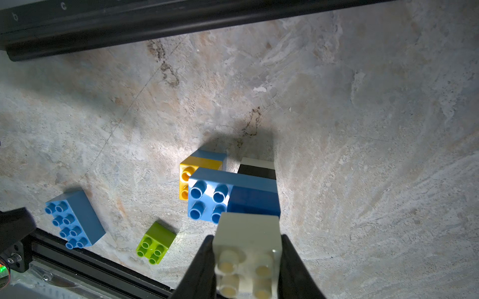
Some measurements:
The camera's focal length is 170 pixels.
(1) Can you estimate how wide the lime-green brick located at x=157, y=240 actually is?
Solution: 3.2 cm
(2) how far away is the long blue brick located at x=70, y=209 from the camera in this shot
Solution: 19.2 cm
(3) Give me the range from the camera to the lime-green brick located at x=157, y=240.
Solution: 19.8 cm
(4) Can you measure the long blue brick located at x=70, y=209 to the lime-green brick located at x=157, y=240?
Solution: 10.3 cm
